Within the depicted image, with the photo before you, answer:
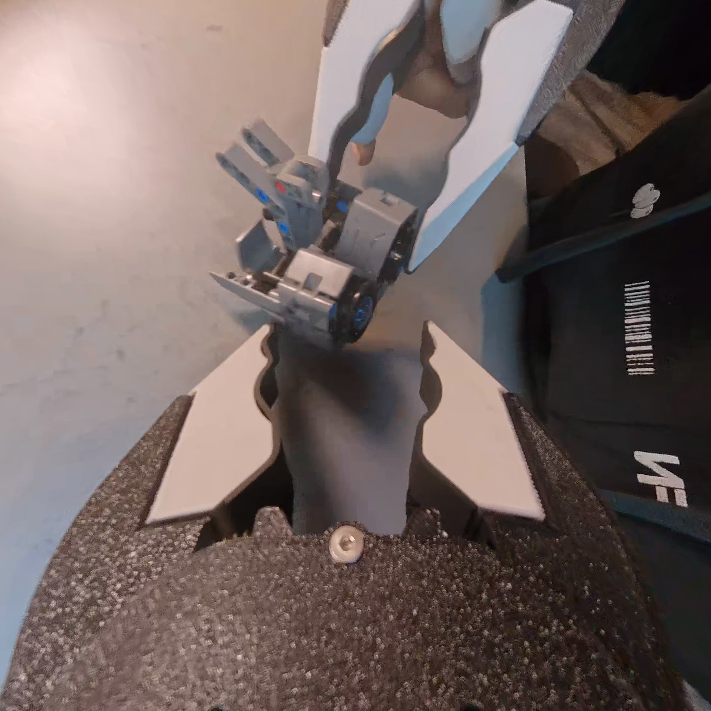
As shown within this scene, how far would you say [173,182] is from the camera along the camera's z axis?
0.15m

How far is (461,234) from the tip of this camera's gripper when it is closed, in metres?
0.13

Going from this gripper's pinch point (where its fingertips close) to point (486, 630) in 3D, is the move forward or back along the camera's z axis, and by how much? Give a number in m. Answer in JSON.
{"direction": "back", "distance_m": 0.110}

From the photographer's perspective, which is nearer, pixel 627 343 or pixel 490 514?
pixel 490 514

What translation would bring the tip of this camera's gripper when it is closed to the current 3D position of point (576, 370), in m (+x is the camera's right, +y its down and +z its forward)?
(0.120, 0.023, 0.010)

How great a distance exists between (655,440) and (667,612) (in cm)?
7.8

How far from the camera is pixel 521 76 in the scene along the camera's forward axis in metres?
0.11

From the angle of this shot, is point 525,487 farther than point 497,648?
Yes

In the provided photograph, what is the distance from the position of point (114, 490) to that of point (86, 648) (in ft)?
0.09

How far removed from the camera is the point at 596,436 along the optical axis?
0.15 meters

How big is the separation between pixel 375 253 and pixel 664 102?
341.4 cm

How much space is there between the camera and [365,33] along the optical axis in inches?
4.63

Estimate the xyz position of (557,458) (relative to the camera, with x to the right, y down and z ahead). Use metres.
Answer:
(0.049, 0.025, 0.072)

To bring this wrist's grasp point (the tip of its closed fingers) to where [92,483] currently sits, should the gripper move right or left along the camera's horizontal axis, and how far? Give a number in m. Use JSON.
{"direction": "left", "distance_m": 0.103}

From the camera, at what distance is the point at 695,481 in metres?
0.12

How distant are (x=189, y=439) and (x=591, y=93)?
3.00 m

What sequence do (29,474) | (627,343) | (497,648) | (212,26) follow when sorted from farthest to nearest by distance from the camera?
(212,26) → (627,343) → (29,474) → (497,648)

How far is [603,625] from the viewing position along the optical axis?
0.05 metres

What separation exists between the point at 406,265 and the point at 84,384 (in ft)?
0.49

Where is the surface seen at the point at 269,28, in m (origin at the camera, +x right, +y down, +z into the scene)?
(-0.056, -0.213, 0.194)

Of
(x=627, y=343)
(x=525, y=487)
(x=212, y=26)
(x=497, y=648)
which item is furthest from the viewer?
(x=212, y=26)

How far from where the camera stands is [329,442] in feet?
0.51

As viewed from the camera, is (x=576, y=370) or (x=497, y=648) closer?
(x=497, y=648)

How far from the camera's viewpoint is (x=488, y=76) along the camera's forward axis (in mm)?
114

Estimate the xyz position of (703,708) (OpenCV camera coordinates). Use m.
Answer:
(0.158, 0.160, 0.135)

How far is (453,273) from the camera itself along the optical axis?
0.21m

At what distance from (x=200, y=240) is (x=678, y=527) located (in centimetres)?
24.6
